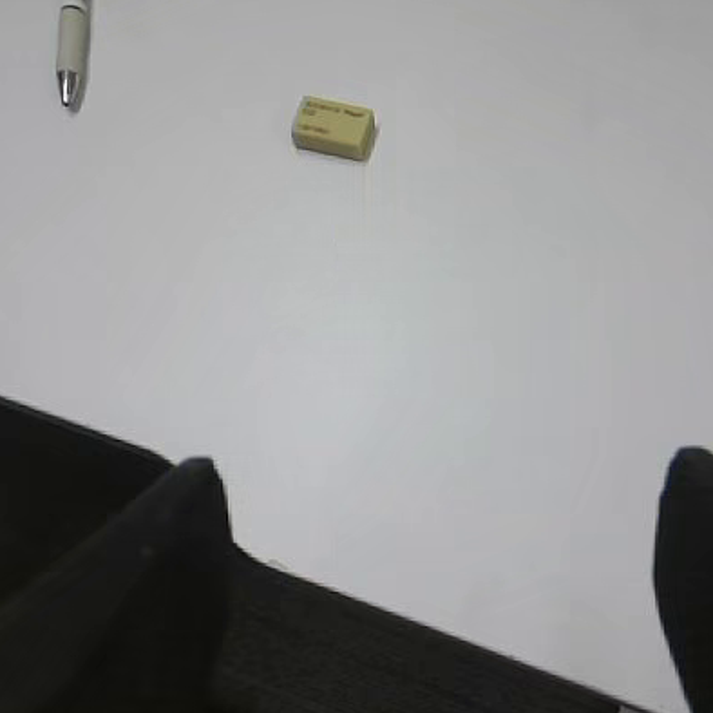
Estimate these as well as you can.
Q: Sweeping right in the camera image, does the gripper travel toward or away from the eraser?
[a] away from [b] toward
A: a
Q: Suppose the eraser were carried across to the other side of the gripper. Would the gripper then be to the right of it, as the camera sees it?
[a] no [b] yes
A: a
